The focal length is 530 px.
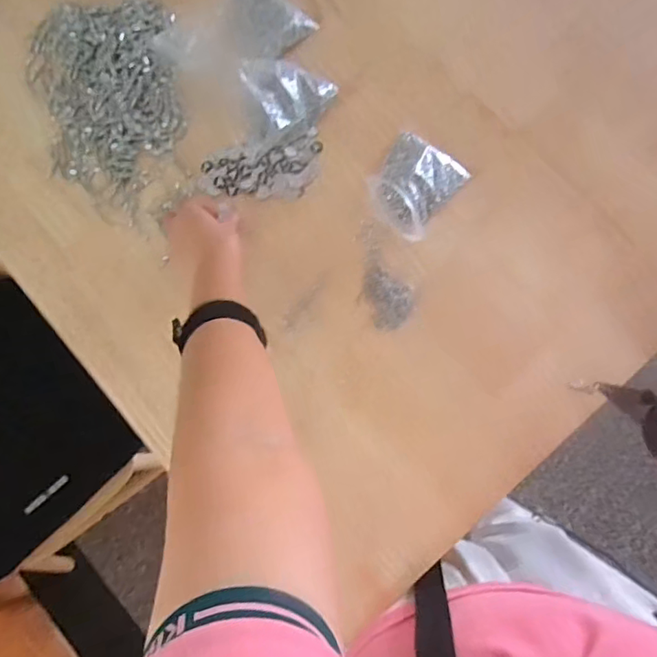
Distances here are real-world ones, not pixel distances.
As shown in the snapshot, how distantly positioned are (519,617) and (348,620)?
0.542 ft

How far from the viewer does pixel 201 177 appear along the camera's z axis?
598mm

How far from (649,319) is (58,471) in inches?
38.92

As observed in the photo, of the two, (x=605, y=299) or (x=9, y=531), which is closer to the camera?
(x=605, y=299)

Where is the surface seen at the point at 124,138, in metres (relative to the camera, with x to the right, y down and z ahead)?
(-0.232, -0.215, 0.598)

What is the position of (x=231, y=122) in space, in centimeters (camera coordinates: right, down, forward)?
(-10.9, -23.0, 59.0)

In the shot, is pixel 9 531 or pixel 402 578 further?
pixel 9 531

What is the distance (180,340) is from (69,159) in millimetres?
323

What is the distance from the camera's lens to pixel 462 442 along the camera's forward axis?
21.46 inches

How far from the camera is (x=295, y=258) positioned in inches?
22.80

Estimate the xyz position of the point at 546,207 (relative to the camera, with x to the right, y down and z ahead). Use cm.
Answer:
(24.4, -13.5, 59.2)

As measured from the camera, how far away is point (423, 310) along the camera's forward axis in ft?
1.870

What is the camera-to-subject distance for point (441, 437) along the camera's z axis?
54.9 cm

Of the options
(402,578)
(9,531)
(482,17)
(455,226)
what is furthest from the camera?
(9,531)

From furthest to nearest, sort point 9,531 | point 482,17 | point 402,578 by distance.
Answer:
point 9,531 → point 482,17 → point 402,578

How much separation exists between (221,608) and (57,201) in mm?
523

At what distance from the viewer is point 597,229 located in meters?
0.589

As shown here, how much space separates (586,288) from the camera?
0.572 m

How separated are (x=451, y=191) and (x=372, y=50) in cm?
20.8

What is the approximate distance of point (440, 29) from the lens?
64.9 centimetres

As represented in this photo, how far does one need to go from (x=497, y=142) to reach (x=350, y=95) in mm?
179

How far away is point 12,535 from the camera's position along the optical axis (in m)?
0.916

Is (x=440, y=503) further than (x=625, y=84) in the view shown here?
No
